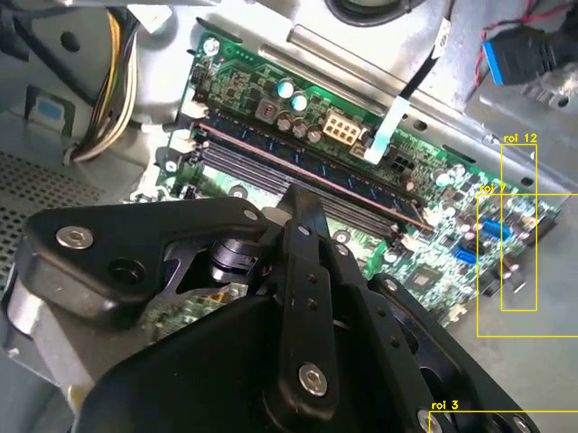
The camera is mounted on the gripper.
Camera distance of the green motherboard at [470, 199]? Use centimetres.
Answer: 22.6 cm
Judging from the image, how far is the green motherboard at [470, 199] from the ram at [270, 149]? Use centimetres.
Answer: 13.5 cm
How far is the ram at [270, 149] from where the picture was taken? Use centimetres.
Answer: 18.4 cm
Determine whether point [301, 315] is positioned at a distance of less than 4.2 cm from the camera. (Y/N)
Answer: N
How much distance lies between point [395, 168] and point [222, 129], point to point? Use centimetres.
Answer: 9.8 cm
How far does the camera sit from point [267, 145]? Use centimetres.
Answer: 18.5 cm
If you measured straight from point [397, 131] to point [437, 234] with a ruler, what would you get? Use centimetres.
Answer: 8.1 cm
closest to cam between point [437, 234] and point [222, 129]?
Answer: point [222, 129]
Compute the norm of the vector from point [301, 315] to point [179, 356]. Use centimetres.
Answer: 2.6 cm
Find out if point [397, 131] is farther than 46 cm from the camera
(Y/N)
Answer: N
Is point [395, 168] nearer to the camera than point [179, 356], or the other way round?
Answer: point [179, 356]
